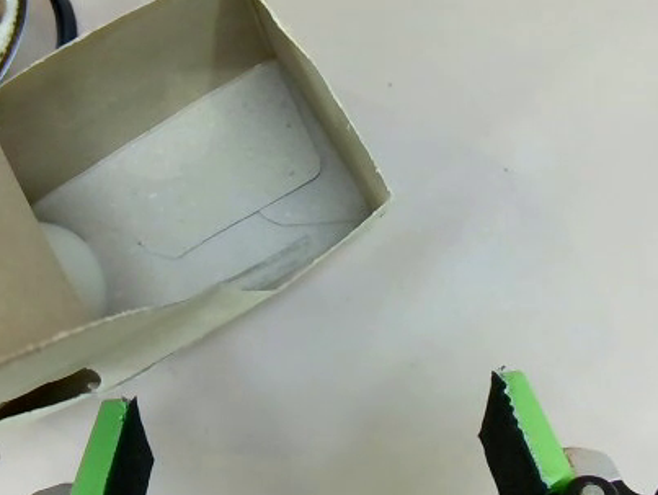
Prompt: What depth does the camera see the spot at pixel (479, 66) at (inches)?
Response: approx. 9 in

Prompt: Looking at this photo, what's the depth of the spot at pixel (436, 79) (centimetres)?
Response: approx. 24 cm

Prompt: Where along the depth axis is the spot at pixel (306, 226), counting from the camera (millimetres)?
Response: approx. 241 mm

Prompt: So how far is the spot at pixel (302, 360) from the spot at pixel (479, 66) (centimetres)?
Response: approx. 14 cm

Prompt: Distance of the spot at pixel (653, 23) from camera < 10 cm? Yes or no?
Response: no

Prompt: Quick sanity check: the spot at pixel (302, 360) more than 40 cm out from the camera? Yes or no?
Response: no

